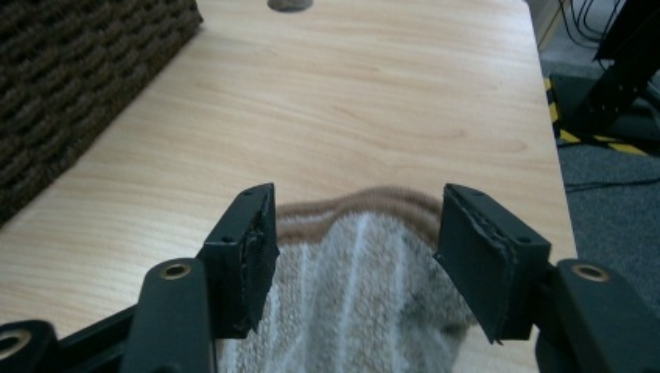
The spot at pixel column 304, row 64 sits 29.5 cm from the camera.
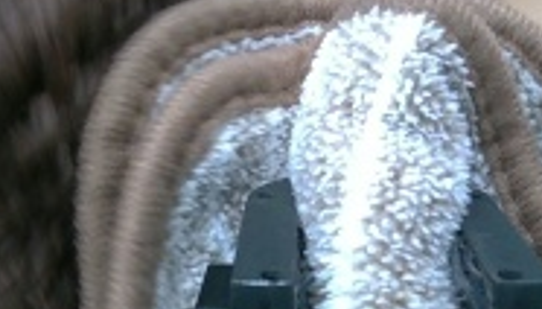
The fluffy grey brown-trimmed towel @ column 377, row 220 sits 8.3 cm from the camera.
